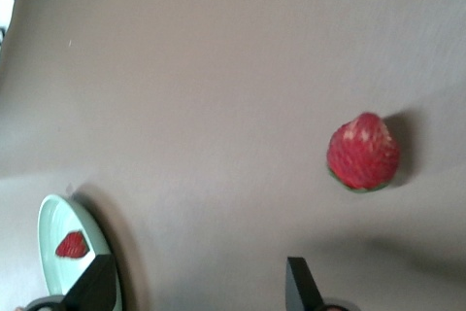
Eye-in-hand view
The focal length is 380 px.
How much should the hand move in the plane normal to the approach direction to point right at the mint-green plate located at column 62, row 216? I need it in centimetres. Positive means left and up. [19.0, -7.5]
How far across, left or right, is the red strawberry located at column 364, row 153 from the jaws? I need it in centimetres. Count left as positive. -6.9
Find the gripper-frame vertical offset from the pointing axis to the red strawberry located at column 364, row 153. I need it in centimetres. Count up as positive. 5.2
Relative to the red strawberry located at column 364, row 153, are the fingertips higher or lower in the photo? lower
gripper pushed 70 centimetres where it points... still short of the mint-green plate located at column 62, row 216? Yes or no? no
